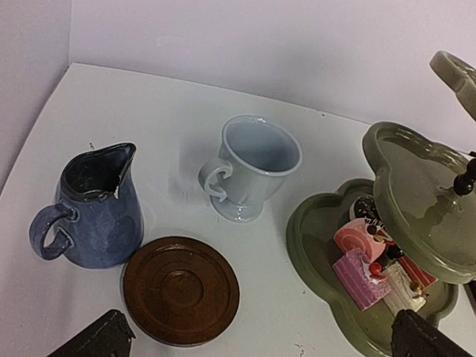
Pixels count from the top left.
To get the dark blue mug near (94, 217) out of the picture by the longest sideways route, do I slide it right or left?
right
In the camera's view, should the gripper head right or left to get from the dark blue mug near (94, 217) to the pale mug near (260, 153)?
right
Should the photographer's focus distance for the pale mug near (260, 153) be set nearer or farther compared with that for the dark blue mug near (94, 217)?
farther
